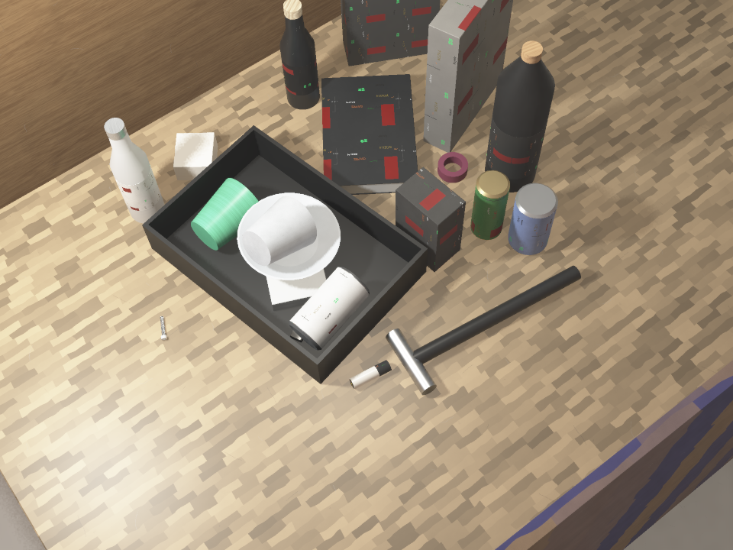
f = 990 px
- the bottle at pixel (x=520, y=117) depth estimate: 1.51 m.
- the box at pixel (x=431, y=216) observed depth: 1.50 m.
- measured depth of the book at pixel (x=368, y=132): 1.72 m.
